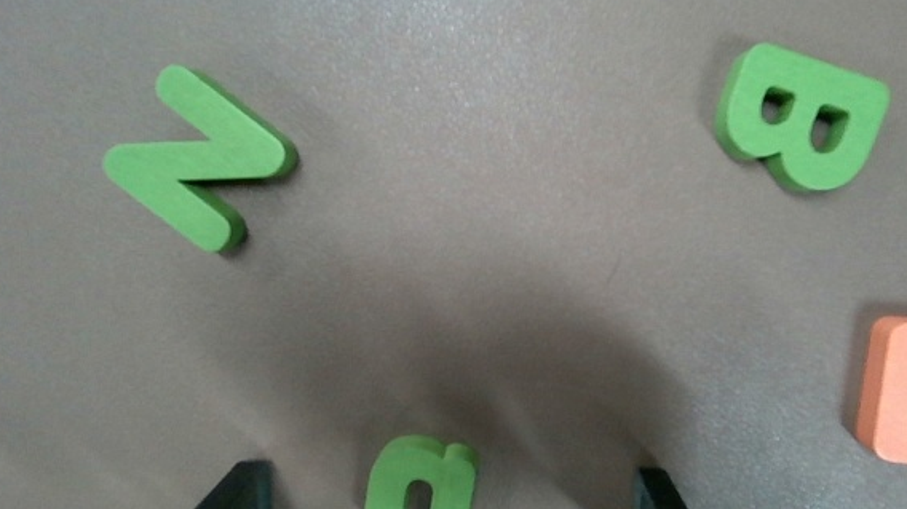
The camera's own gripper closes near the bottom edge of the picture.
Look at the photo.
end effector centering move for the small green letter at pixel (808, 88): 3.0 inches right; 4.0 inches up
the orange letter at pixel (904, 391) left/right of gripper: Right
